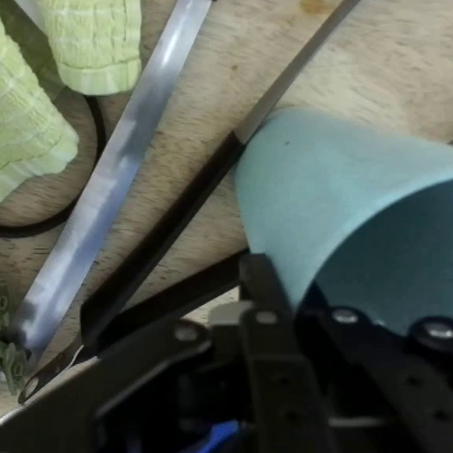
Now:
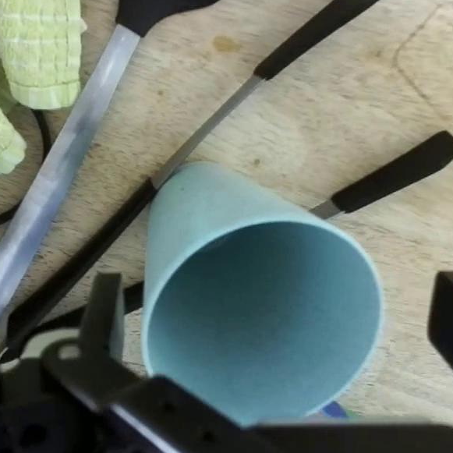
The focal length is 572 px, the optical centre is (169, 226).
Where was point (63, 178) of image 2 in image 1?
[122, 174]
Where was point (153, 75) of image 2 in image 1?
[226, 46]
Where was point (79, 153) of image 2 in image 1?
[141, 144]
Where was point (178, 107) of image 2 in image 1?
[256, 85]
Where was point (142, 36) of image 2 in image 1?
out of view
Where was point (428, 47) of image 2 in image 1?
out of view
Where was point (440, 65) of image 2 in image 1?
out of view
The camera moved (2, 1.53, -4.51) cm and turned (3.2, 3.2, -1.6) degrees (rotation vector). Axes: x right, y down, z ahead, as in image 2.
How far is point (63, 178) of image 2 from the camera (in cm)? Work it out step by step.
Same point in image 1: (122, 174)
Lens distortion: small
With the camera's turn undone = (122, 174) rotated by (-3.2, -3.2, 1.6) degrees = (91, 204)
Shift in x = 91 - 63 = 28 px
Pixels from centre = 91 - 169 = -78 px
Depth = (focal length * move right - pixels from centre * move ahead) / shift = (572 * 2 - (-78) * (-4.51)) / 28 = (1144 - 351.78) / 28 = 792.22 / 28 = 28.3 cm
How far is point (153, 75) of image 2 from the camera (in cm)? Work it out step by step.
Same point in image 1: (226, 46)
Lens distortion: small
With the camera's turn undone = (226, 46) rotated by (-3.2, -3.2, 1.6) degrees = (198, 82)
Shift in x = 198 - 153 = 45 px
Pixels from centre = 198 - 169 = 29 px
Depth = (focal length * move right - pixels from centre * move ahead) / shift = (572 * 2 - 29 * (-4.51)) / 45 = (1144 - (-130.79)) / 45 = 1274.79 / 45 = 28.3 cm
